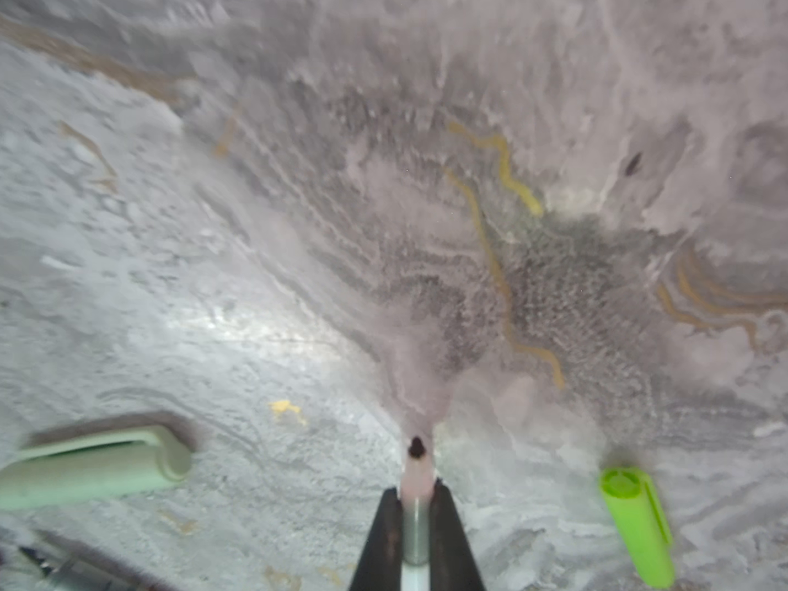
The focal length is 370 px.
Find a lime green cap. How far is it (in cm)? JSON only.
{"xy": [636, 524], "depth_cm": 10.7}
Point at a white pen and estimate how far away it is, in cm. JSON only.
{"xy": [417, 471], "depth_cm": 8.4}
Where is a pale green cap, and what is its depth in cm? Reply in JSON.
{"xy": [93, 467], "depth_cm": 10.7}
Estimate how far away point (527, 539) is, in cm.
12.4
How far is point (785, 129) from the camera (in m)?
0.078
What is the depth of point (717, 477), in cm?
11.2
